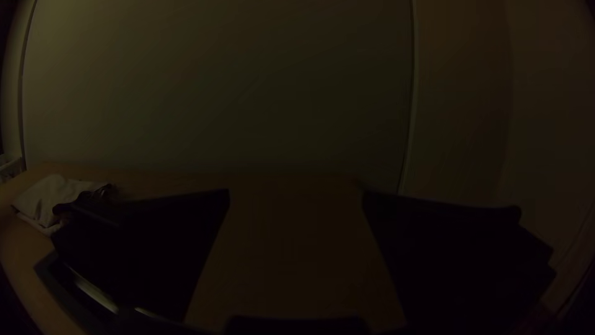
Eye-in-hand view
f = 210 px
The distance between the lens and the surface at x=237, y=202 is 40.0cm.
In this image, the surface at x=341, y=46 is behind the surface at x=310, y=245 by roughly 29.0cm.
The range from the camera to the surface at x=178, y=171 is 55.7cm.
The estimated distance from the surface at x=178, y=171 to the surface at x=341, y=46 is 60.6cm.
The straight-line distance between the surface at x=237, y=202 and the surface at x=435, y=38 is 79.9cm.
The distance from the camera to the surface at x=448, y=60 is 56.6cm.
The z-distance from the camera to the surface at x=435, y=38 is 57.1cm.
